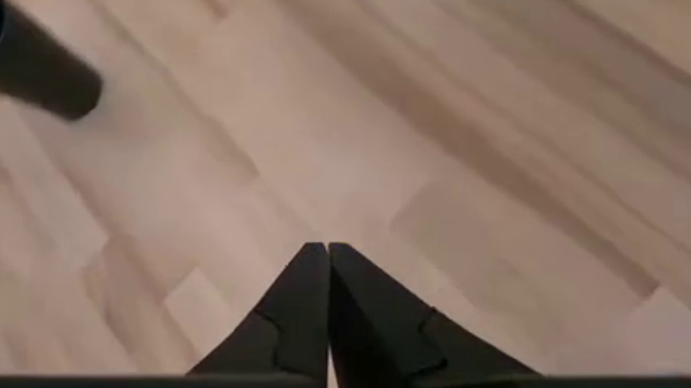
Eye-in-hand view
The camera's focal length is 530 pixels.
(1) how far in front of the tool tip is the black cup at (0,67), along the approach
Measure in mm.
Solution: 309
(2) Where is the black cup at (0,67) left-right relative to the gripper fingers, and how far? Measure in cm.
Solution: 22.7 left
